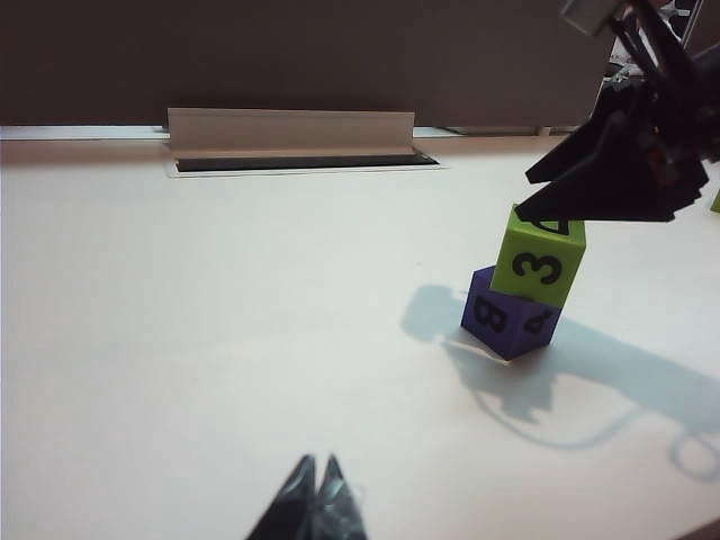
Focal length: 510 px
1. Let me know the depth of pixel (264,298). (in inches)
16.3 inches
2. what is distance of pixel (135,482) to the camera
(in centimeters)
25.9 centimeters
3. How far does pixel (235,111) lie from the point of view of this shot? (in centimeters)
70.5 centimeters
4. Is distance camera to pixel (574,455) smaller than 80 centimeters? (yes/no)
yes
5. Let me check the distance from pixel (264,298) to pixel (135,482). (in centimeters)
17.9 centimeters
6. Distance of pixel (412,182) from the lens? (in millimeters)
689 millimeters
